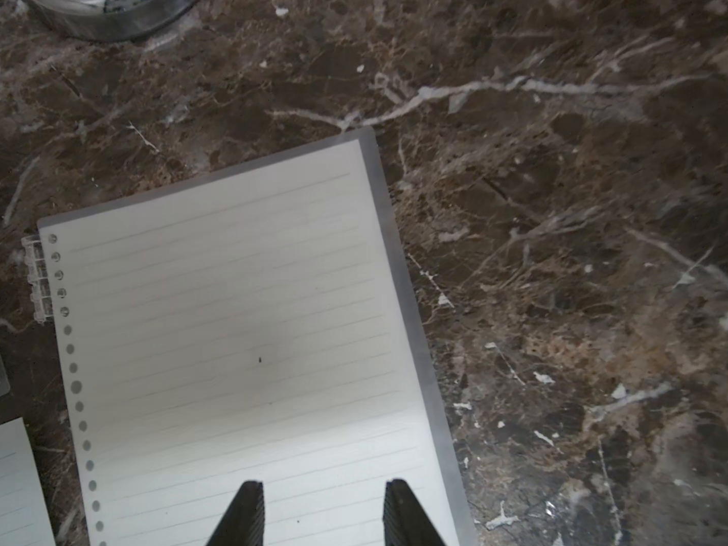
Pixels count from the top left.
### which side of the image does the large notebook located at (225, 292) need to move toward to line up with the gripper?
right

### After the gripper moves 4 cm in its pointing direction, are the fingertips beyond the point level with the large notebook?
no

